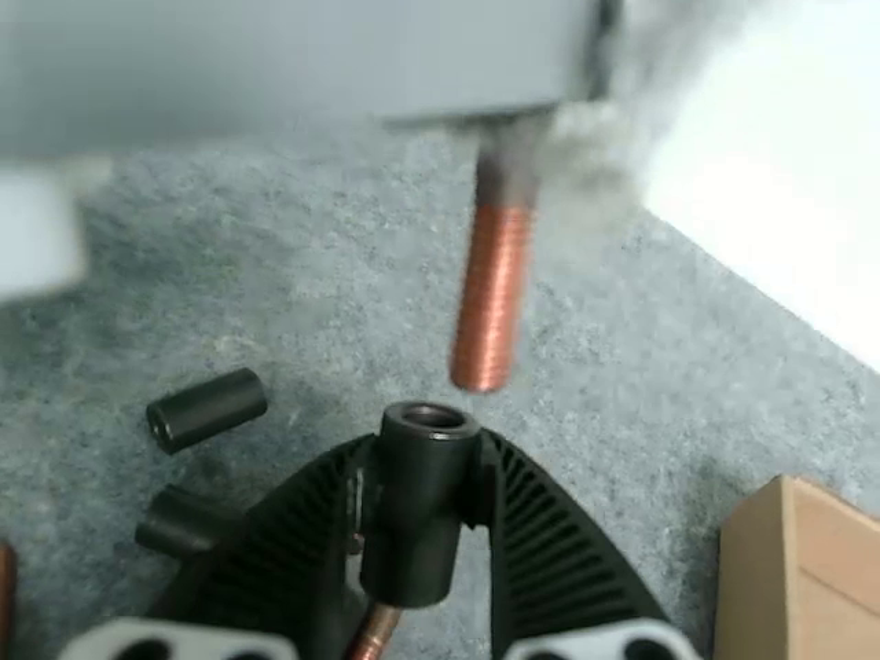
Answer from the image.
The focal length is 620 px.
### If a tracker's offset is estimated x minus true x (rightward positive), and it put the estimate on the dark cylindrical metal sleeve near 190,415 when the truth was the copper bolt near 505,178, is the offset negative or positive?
Negative

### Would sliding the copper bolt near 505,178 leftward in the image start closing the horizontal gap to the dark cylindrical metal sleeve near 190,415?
Yes

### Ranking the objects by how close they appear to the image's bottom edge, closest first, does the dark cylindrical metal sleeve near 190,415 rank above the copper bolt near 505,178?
Yes

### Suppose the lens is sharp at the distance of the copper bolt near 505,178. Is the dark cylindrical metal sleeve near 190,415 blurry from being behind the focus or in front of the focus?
Behind the focus

